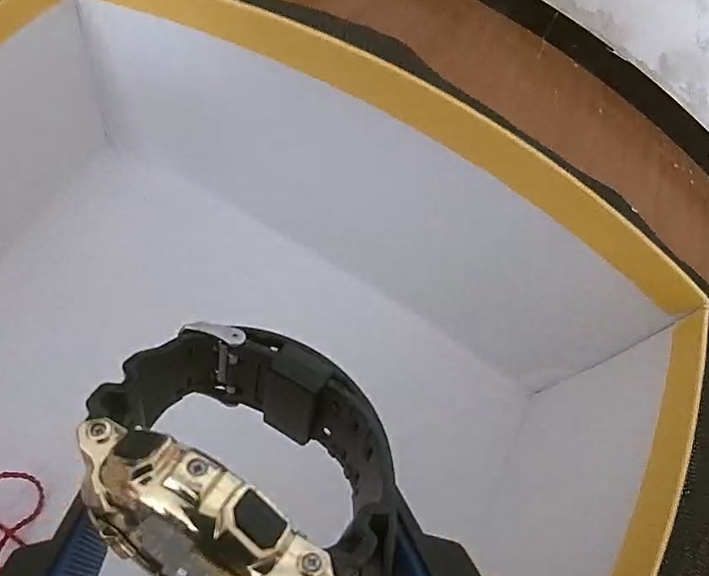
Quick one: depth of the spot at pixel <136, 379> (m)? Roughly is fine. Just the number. 0.10
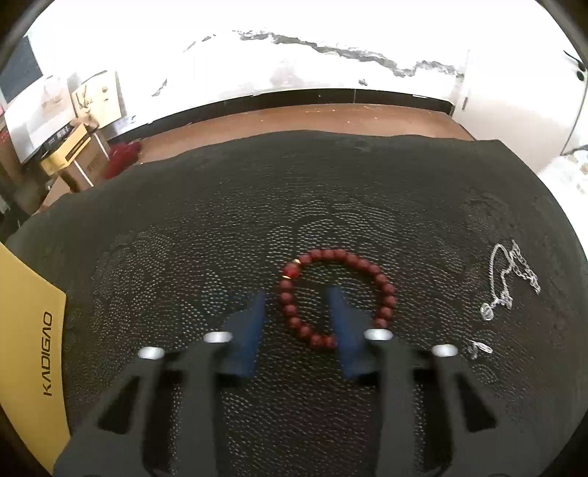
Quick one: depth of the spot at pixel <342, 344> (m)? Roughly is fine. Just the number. 0.08
